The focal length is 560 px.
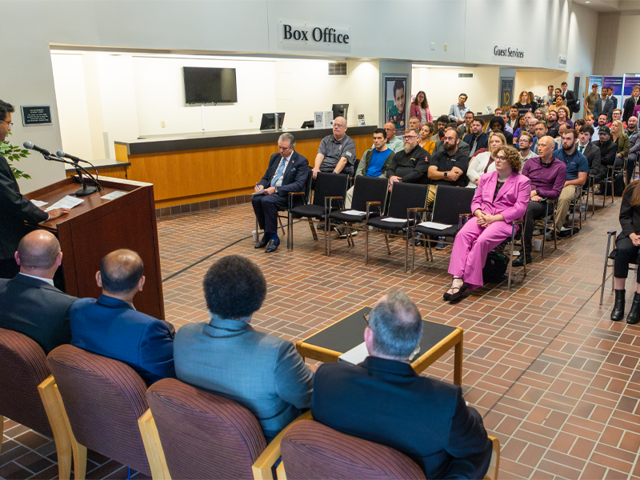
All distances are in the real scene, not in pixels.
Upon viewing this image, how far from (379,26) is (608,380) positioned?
29.6 feet

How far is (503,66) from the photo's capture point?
1629 cm

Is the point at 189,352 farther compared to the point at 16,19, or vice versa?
the point at 16,19

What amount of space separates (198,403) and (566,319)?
147 inches

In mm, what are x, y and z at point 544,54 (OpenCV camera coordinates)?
(7199, -5969, 17928)

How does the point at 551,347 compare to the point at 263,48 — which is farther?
the point at 263,48

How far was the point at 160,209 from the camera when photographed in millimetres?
8638

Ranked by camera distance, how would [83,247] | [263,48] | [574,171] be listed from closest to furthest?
[83,247], [574,171], [263,48]

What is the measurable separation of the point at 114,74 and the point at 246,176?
2.65m

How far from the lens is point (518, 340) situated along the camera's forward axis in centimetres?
425

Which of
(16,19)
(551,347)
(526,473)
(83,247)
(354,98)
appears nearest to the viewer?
(526,473)

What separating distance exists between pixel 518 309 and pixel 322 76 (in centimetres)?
897

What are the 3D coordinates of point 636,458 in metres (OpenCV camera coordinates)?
(1.61, 1.11, 2.85)

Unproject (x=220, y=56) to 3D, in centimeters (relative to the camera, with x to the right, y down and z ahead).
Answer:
(-191, -353, 1069)

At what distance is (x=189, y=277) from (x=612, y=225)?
18.9 feet

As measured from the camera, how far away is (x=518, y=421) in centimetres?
319

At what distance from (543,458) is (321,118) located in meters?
8.73

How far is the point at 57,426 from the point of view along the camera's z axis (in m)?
2.41

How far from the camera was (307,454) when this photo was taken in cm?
161

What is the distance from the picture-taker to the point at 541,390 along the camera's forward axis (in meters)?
3.52

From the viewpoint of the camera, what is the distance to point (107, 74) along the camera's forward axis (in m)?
8.87

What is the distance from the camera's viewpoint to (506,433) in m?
3.07

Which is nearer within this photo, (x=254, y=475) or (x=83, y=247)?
(x=254, y=475)
